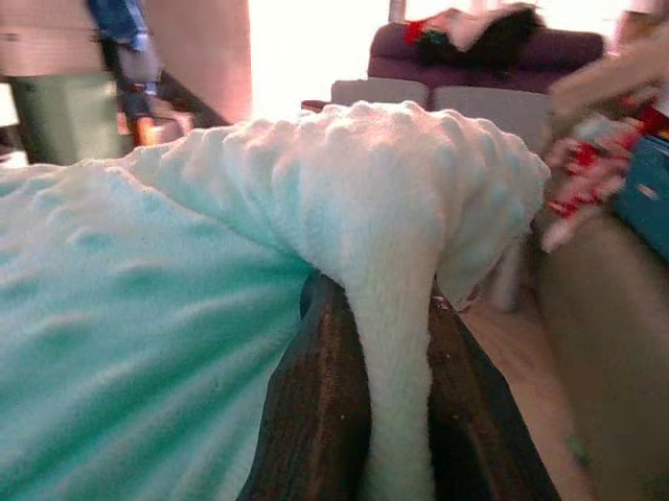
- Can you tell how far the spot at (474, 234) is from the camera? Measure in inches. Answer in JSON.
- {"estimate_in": 4.8}
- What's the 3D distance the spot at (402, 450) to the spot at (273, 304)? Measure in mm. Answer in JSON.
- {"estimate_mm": 49}
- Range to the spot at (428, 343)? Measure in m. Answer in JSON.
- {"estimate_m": 0.065}
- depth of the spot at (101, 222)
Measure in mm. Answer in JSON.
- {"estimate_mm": 116}
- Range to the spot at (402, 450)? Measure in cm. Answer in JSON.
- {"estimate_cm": 6.0}
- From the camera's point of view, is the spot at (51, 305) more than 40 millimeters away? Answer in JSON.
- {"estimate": true}
